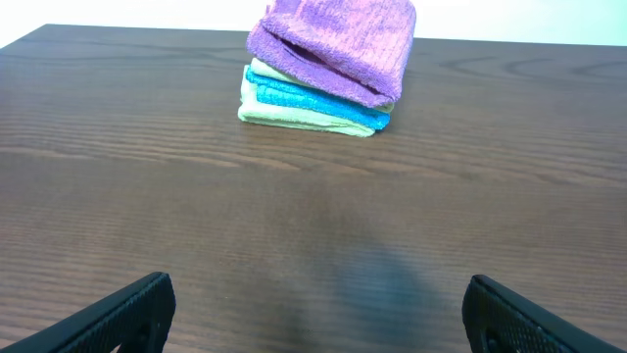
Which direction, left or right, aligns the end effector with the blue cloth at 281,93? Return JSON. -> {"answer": "left"}
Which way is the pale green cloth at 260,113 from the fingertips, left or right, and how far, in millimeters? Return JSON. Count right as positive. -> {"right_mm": -61}
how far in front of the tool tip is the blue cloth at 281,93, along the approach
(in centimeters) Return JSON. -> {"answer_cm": 26.9}
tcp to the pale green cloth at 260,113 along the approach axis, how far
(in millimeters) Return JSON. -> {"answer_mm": 272}
